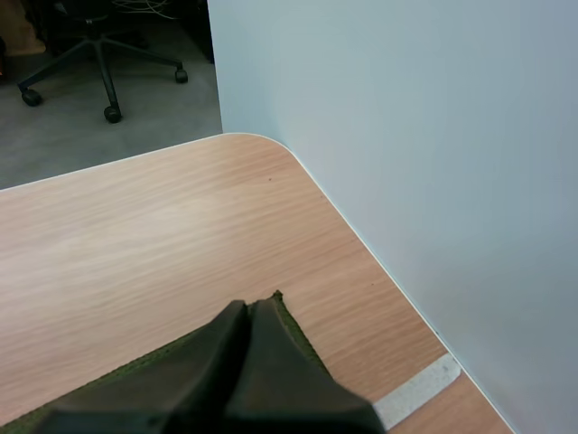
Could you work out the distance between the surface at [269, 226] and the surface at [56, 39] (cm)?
196.7 centimetres
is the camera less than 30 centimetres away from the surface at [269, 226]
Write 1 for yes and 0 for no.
1
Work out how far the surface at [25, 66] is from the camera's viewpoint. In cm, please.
156.8 centimetres
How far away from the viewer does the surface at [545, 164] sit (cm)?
10.5 centimetres
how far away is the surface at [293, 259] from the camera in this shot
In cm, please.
20.6 centimetres
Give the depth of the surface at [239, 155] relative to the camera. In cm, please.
26.0 centimetres
